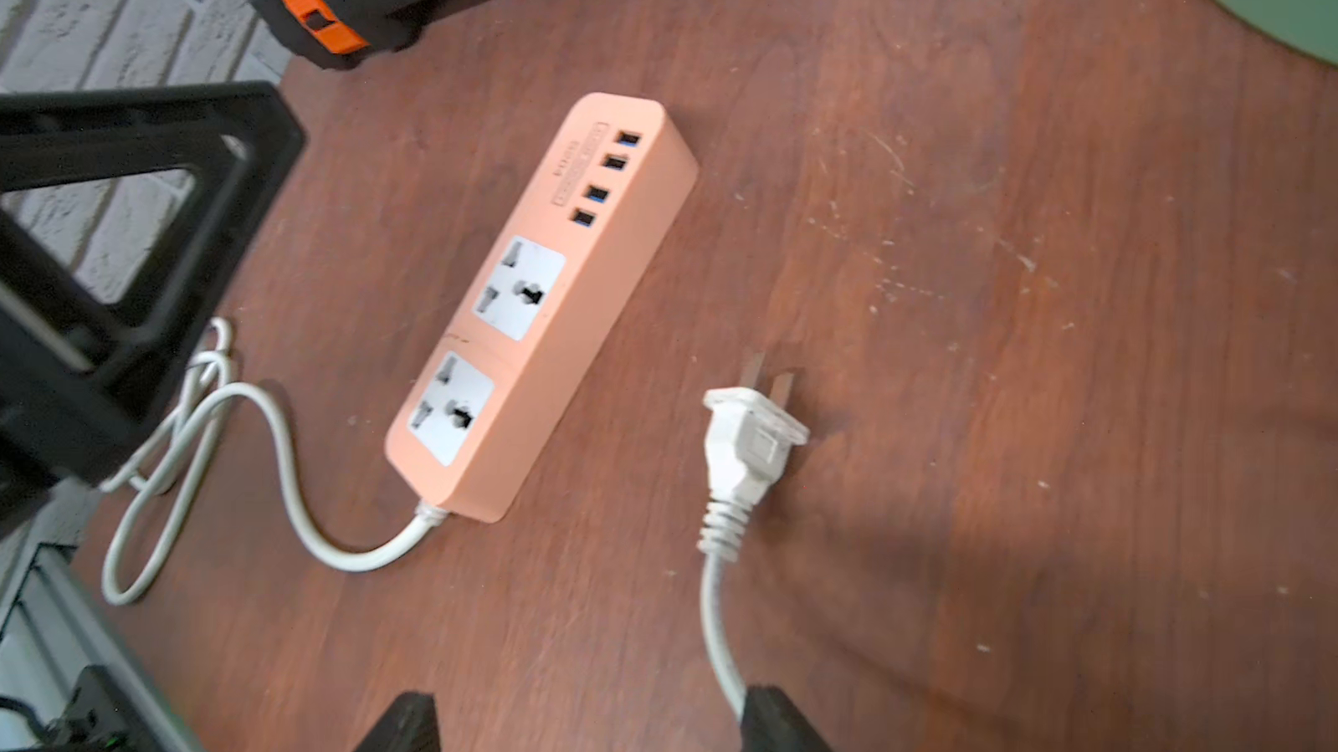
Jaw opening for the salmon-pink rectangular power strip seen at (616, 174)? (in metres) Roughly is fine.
About 0.06 m.
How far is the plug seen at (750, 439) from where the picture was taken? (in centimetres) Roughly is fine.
About 15 cm.
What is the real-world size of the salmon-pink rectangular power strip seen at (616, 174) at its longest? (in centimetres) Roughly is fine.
About 16 cm.
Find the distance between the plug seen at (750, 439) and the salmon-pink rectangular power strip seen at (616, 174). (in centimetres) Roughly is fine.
About 10 cm.
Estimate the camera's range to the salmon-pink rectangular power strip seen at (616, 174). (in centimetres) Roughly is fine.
About 20 cm.
